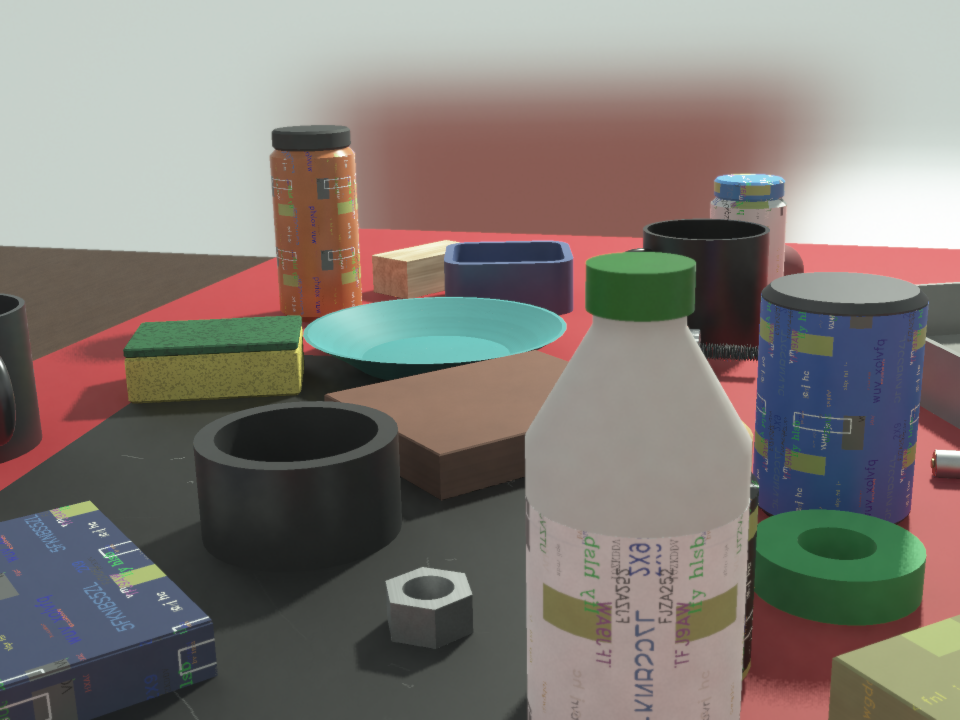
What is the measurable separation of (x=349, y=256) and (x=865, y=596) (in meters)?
0.572

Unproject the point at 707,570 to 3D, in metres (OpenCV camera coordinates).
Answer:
(0.061, 0.057, 0.319)

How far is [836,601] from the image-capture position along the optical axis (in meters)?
0.464

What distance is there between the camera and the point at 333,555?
522mm

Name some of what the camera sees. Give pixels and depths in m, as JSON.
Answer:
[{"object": "nut", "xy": [429, 615], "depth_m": 0.450}, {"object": "plate", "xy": [431, 333], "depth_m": 0.887}]

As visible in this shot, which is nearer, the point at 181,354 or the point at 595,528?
the point at 595,528

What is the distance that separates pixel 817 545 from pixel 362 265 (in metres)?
0.727

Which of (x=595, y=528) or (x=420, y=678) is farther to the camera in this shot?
(x=420, y=678)

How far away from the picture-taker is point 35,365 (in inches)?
33.33

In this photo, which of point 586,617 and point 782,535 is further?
point 782,535

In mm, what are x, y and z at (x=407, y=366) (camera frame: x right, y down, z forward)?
(-46, 4, 749)

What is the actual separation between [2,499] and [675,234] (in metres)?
0.513

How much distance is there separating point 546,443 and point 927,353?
1.505ft

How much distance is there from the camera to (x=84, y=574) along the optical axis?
471 mm

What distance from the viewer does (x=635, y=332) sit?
1.037ft

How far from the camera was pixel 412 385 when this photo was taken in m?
0.696

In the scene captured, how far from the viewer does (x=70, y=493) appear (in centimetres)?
61.2

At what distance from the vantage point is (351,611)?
1.588ft
